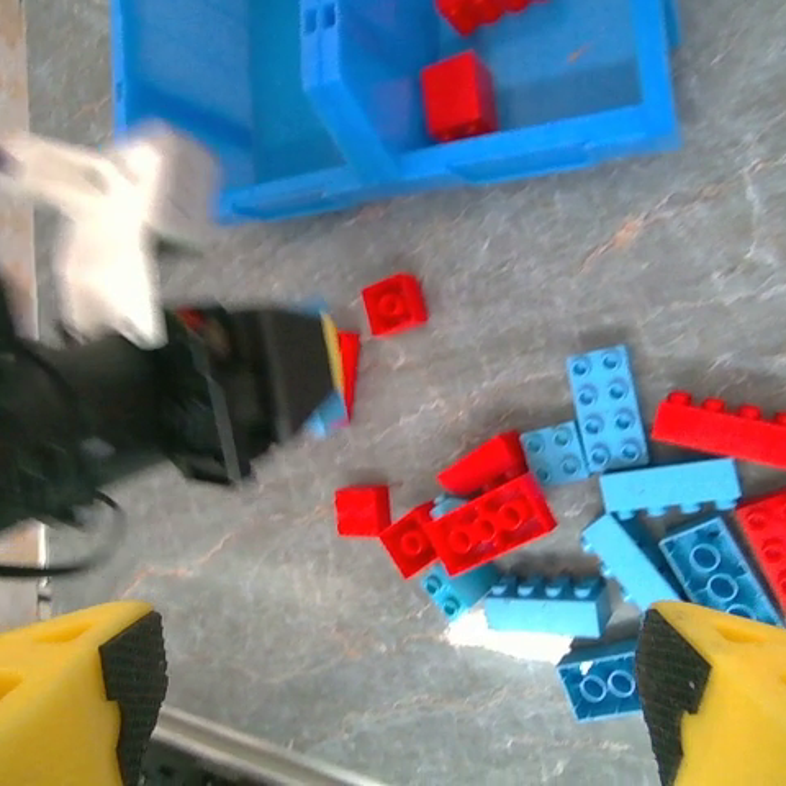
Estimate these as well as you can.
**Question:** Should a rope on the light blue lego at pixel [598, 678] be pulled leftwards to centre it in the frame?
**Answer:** Yes.

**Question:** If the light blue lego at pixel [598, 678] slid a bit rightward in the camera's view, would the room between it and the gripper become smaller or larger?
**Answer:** Larger.

